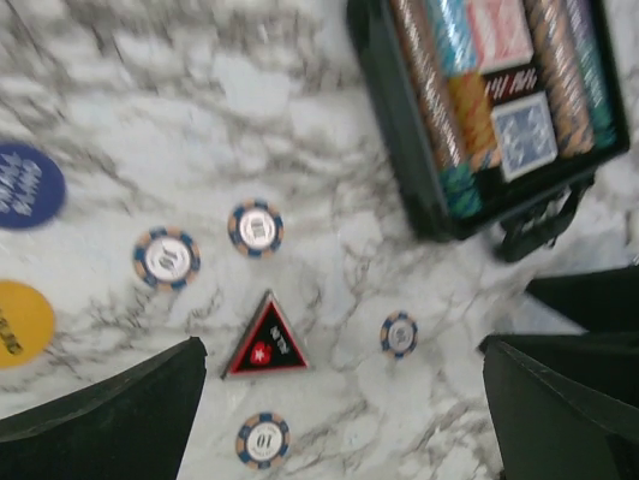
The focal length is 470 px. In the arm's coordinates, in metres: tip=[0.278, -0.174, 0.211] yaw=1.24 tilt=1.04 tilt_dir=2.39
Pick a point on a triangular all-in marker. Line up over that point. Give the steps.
Triangular all-in marker: at (268, 348)
Spot straight below the gripper: (184, 331)
Offset right in the picture ≈ 0.056 m
Offset up in the picture ≈ -0.013 m
Picture right, in the arm's axes = (cos(yaw), sin(yaw)) = (cos(1.24), sin(1.24)) = (0.325, 0.946)
Picture up, in the arm's axes = (-sin(yaw), cos(yaw)) = (-0.946, 0.325)
Move = offset right × picture right + offset up × picture up = 0.056 × (0.325, 0.946) + (-0.013) × (-0.946, 0.325) = (0.030, 0.049) m
Goal = tip + move = (0.278, -0.174) + (0.030, 0.049) = (0.308, -0.125) m
Length of the move = √(0.030² + 0.049²) = 0.057 m
Already lined up (within 0.02 m)? 0.057 ≥ 0.02, so no
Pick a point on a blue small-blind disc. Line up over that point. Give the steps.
Blue small-blind disc: at (19, 183)
Spot straight below the gripper: (184, 331)
Offset right in the picture ≈ -0.090 m
Offset up in the picture ≈ 0.083 m
Picture right, in the arm's axes = (cos(yaw), sin(yaw)) = (cos(1.24), sin(1.24)) = (0.325, 0.946)
Picture up, in the arm's axes = (-sin(yaw), cos(yaw)) = (-0.946, 0.325)
Move = offset right × picture right + offset up × picture up = -0.090 × (0.325, 0.946) + 0.083 × (-0.946, 0.325) = (-0.108, -0.058) m
Goal = tip + move = (0.278, -0.174) + (-0.108, -0.058) = (0.170, -0.232) m
Length of the move = √((-0.108)² + (-0.058)²) = 0.123 m
Already lined up (within 0.02 m)? 0.123 ≥ 0.02, so no
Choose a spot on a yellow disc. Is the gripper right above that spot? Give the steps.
Yellow disc: at (15, 315)
Spot straight below the gripper: (184, 331)
Offset right in the picture ≈ -0.091 m
Offset up in the picture ≈ 0.011 m
Picture right, in the arm's axes = (cos(yaw), sin(yaw)) = (cos(1.24), sin(1.24)) = (0.325, 0.946)
Picture up, in the arm's axes = (-sin(yaw), cos(yaw)) = (-0.946, 0.325)
Move = offset right × picture right + offset up × picture up = -0.091 × (0.325, 0.946) + 0.011 × (-0.946, 0.325) = (-0.040, -0.083) m
Goal = tip + move = (0.278, -0.174) + (-0.040, -0.083) = (0.238, -0.257) m
Length of the move = √((-0.040)² + (-0.083)²) = 0.092 m
Lined up (within 0.02 m)? 0.092 ≥ 0.02, so no
